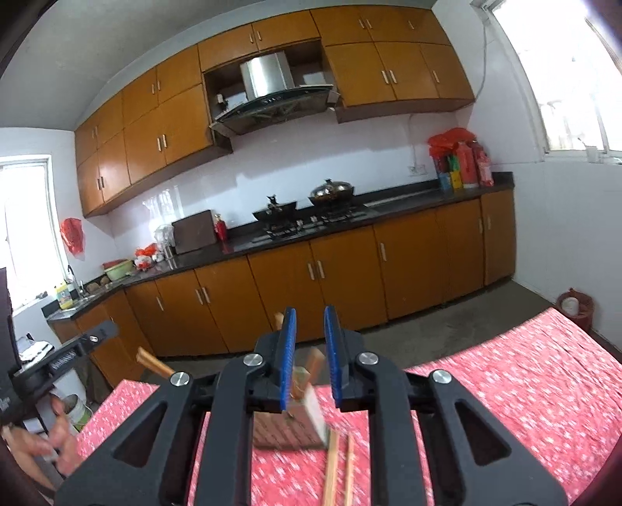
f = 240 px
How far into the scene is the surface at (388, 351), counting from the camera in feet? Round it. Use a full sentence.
The depth at the surface at (388, 351) is 4 feet.
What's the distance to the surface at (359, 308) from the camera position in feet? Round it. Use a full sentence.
The distance between the lens and the surface at (359, 308) is 5 feet.
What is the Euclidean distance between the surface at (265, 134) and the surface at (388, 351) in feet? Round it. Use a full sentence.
The direct distance between the surface at (265, 134) and the surface at (388, 351) works out to 6 feet.
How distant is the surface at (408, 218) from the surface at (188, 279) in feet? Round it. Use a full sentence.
As the crow flies, the surface at (188, 279) to the surface at (408, 218) is 5 feet.
